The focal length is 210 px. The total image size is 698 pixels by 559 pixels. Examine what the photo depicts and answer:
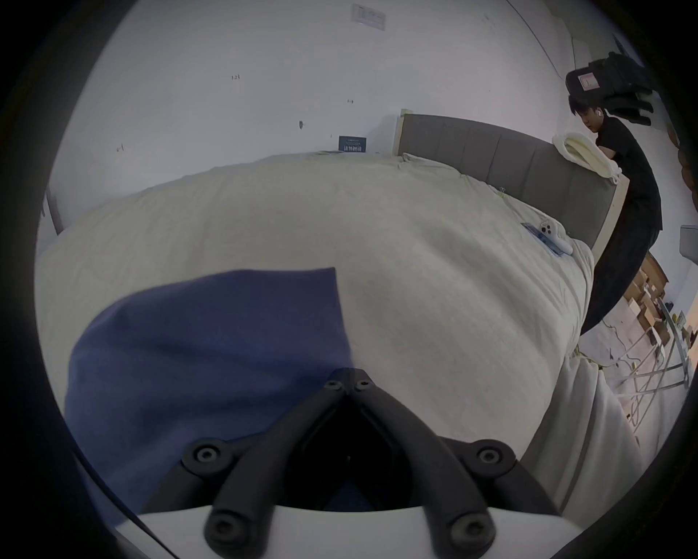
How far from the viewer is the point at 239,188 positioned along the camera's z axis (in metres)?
0.42

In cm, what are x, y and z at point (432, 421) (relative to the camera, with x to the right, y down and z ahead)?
(5.7, 9.7, 11.3)

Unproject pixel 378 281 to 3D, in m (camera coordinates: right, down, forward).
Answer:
(0.030, 0.001, 0.216)

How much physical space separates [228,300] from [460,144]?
101.8 centimetres

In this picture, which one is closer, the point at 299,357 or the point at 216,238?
the point at 299,357

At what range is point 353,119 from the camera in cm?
94.5

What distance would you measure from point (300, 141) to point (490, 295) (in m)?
1.11

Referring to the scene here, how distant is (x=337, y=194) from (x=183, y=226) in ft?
0.99

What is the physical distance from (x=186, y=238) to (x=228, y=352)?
0.22 meters

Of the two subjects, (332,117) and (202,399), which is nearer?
(202,399)

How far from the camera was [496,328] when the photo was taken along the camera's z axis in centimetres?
18.0

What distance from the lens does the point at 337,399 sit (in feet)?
0.26

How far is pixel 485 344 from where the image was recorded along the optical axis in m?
0.16

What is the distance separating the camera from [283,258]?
227 mm

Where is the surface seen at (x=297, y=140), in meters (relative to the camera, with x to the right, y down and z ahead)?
(-0.272, -0.735, 0.902)

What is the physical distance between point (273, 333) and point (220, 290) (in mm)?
69

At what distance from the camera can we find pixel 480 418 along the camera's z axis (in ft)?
0.37

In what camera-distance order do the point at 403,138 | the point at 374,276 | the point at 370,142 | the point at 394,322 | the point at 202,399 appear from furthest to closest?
the point at 370,142 > the point at 403,138 > the point at 374,276 > the point at 394,322 > the point at 202,399

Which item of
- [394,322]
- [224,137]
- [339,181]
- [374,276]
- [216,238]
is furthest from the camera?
[224,137]

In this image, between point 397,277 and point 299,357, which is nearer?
point 299,357

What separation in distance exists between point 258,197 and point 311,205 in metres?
0.12

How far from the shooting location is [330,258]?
23.6 centimetres

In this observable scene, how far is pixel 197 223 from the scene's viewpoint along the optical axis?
0.28 meters
